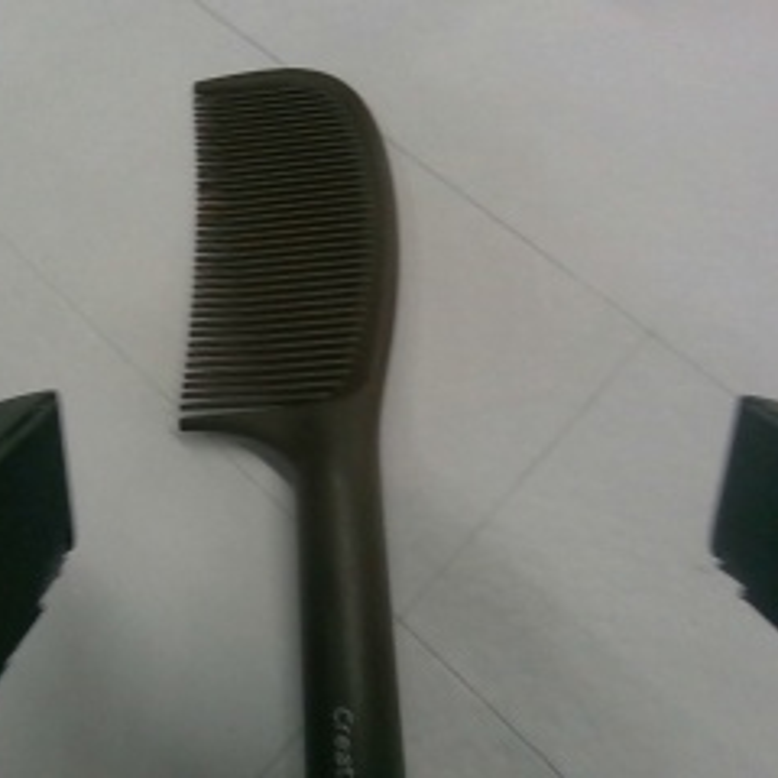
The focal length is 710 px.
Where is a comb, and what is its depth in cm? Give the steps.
Location: (306, 277)
Edges: (179, 424), (377, 422)
Size in the image = √((377 − 179)² + (424 − 422)²) = 198 px
Actual size ≈ 4.6 cm
Distance from the camera = focal length × actual size ÷ size in the image = 710 × 4.6 ÷ 198 = 16.5 cm
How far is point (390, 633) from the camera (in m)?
0.148
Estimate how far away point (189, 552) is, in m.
0.159
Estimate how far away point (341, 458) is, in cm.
15.4
